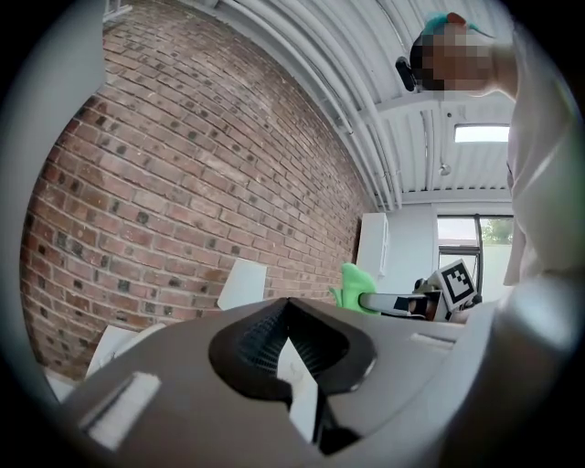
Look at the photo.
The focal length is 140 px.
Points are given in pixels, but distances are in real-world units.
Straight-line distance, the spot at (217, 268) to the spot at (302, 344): 52 cm.
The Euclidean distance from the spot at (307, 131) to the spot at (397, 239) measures 248 cm.
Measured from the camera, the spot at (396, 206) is 227 cm away.
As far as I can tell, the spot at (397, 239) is 223 cm from the camera.
